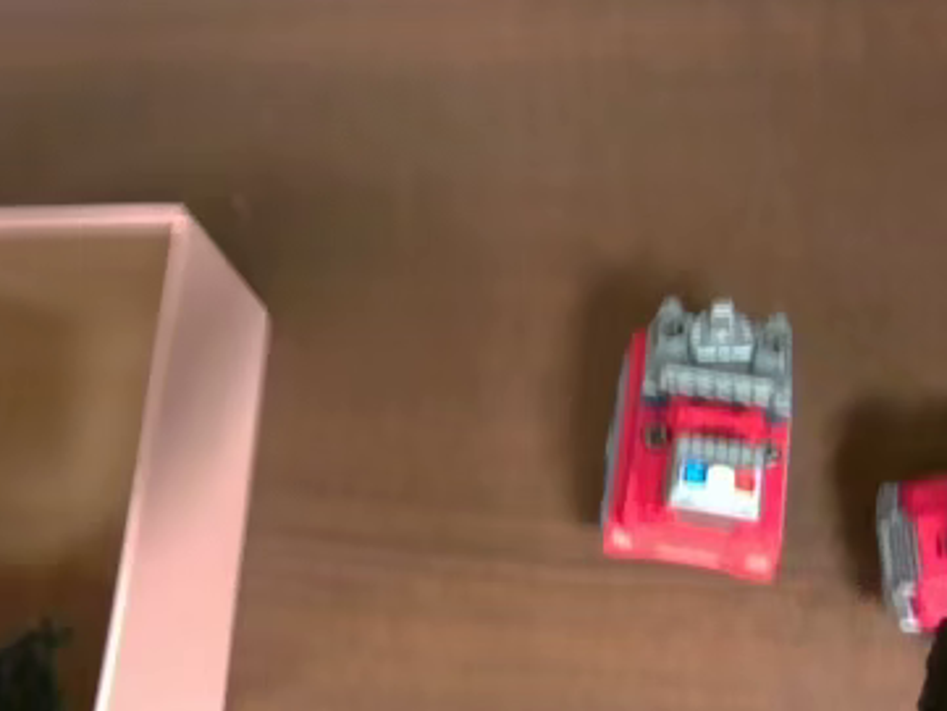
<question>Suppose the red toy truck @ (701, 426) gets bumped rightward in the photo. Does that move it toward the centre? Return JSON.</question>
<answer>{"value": "no"}</answer>
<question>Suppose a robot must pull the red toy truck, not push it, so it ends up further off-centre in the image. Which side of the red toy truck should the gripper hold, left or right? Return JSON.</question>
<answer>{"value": "right"}</answer>
